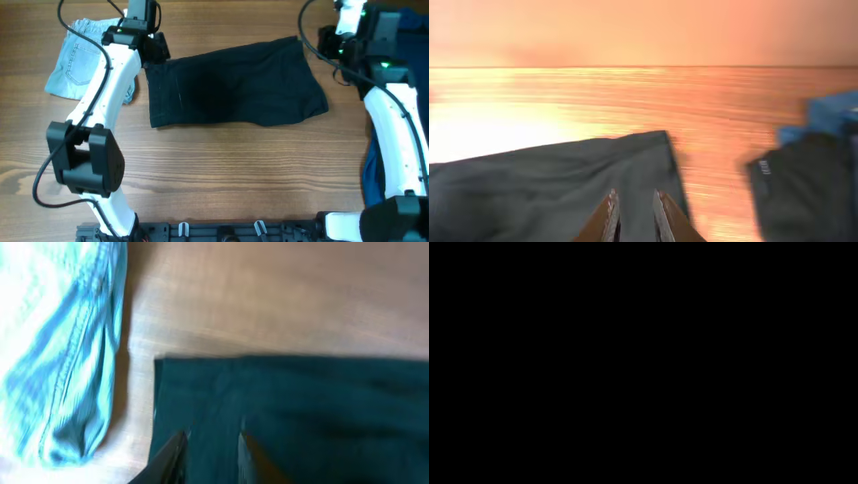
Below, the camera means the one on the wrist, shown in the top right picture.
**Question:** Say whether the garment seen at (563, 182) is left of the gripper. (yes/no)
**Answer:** yes

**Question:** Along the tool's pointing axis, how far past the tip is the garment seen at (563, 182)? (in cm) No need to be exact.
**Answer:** 21 cm

